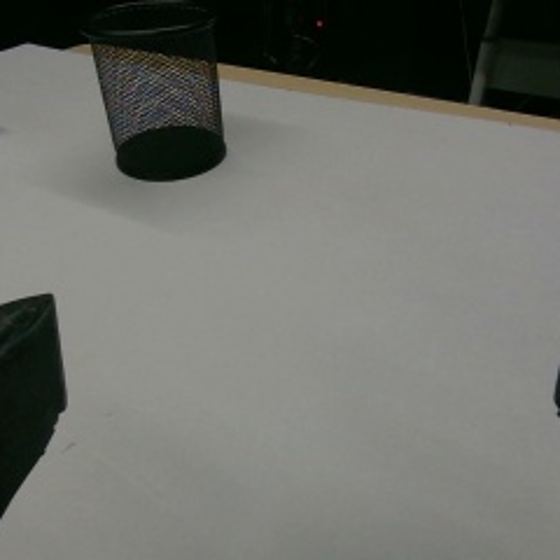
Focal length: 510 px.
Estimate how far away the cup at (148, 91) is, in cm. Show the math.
Physical span ~ 7.4 cm
Endpoints: (104, 95), (218, 85)
Apparent span = sqrt((218 - 104)**2 + (95 - 85)**2) = 114 px
Depth = focal length * physical span / apparent span = 510 * 7.4 / 114 = 33.1 cm
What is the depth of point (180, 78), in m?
0.316
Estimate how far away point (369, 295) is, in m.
0.254
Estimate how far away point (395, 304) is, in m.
0.248
